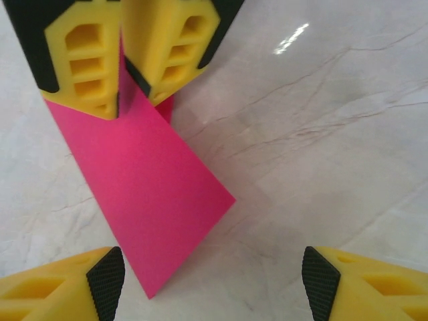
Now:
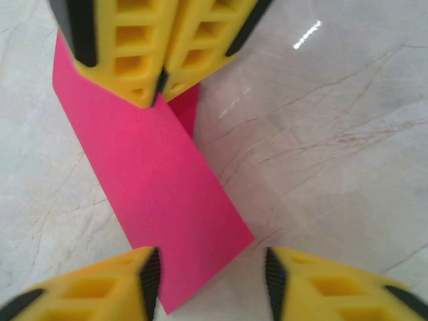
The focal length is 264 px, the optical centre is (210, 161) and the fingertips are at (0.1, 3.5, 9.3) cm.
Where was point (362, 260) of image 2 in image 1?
[318, 239]
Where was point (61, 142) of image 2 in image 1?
[49, 146]
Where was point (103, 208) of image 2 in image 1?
[90, 205]
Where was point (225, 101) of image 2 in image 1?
[200, 103]
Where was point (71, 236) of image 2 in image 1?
[60, 233]
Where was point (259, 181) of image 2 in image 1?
[229, 174]
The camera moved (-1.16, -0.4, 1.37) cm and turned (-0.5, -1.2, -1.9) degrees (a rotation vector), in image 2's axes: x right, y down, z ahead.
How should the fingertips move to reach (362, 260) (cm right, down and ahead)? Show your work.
Match in image 1: (318, 239)
Lens distortion: small
Without the rotation = (318, 239) rotated by (0.5, 1.2, 1.9) degrees = (322, 241)
Disparity in x = 322 − 362 = -40 px
Pixels from centre = 322 − 210 = 112 px
Depth = (focal length × move right − pixels from centre × move ahead) / disparity = (264 × (-1.16) − 112 × 1.37) / (-40) = (-306.24 − 153.44) / (-40) = -459.68 / (-40) = 11.5 cm
Right of the camera ≈ 6.8 cm
Down from the camera ≈ 4.4 cm
Offset = (right, down, depth) − fingertips = (6.8, 4.4, 11.5) − (0.1, 3.5, 9.3) = (6.7, 0.9, 2.2) cm
Between the fingers? no
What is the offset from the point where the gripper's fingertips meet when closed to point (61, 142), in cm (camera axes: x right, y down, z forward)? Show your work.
Match in image 1: (49, 146)
Lens distortion: small
Without the rotation = (49, 146) rotated by (0.5, 1.2, 1.9) degrees = (57, 139)
Disparity in x = 57 − 61 = -4 px, too small to triangulate
Depth ≈ 20.1 cm
Right of the camera ≈ -11.5 cm
Down from the camera ≈ -1.4 cm
Offset = (right, down, depth) − fingertips = (-11.5, -1.4, 20.1) − (0.1, 3.5, 9.3) = (-11.6, -4.9, 10.8) cm
Between the fingers? no
